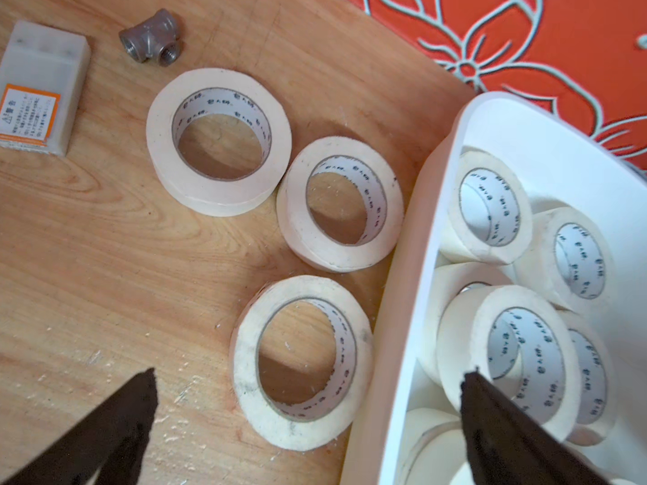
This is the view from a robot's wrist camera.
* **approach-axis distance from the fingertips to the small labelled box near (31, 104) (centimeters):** 17.7
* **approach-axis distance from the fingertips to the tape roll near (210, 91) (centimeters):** 21.7
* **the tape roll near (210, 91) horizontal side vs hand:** left
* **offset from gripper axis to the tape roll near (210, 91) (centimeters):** left: 8.0, up: 5.8
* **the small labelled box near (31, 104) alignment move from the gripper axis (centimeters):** left: 20.4, up: 5.4
